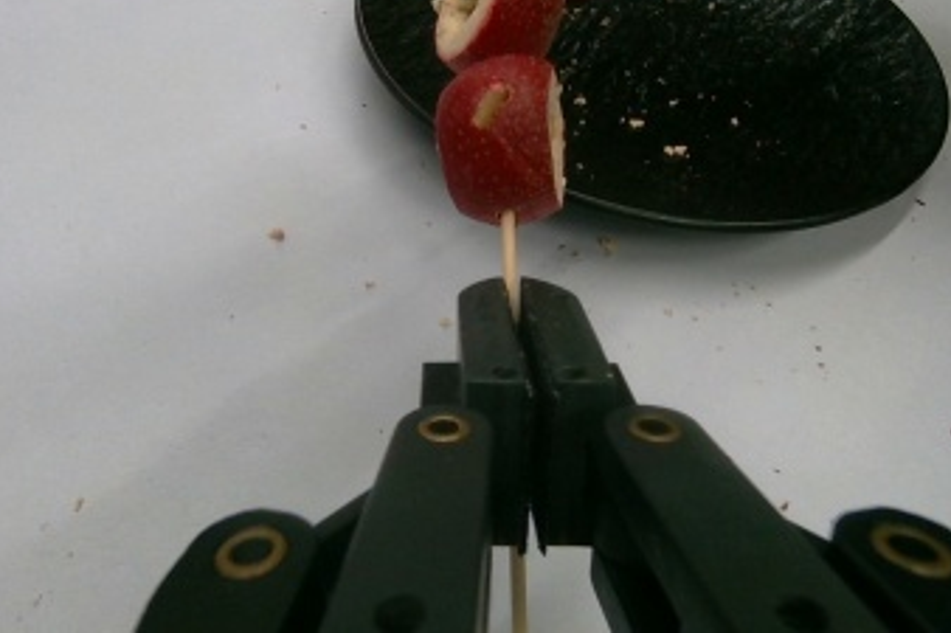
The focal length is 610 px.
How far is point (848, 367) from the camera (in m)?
0.17
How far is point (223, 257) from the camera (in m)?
0.17
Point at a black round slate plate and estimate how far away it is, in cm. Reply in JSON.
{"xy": [749, 60], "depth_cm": 23.1}
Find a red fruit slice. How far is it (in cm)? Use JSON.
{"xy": [496, 119], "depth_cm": 8.7}
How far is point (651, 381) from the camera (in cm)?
15.9
